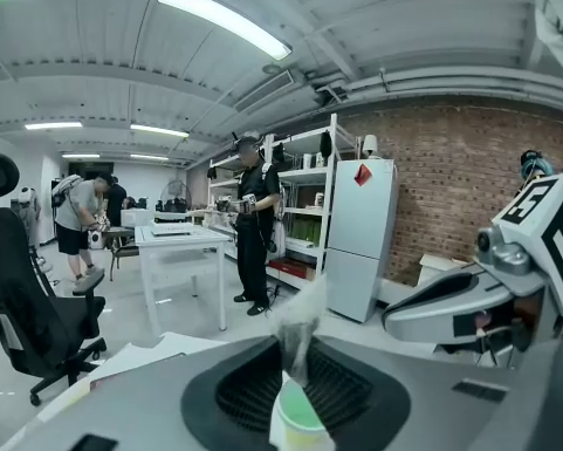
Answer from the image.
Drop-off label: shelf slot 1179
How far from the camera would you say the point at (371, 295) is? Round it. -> ~1.4 m
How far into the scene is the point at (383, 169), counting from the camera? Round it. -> ~1.3 m
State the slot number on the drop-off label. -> The drop-off label gives shelf slot 1179.
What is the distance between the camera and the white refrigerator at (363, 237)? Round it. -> ~1.4 m
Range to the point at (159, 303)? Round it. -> ~1.5 m
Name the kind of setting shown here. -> An indoor workshop or lab.
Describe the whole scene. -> This is a wide-angle view of a workshop-like room with a brick wall, metal shelving, a tall fridge and a white table. A person in dark clothes stands near the shelves, while others are further back on the left. A black office chair is at the left, and part of a robotic device or gripper fills the foreground.
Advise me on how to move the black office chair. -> Roll it gently on its casters.
